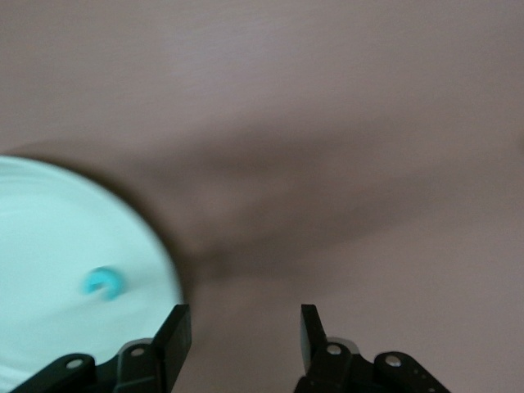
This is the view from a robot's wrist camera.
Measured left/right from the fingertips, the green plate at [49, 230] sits 5.3 inches left.
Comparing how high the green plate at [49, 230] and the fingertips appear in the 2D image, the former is higher.
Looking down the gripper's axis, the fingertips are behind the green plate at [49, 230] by 1.9 inches.
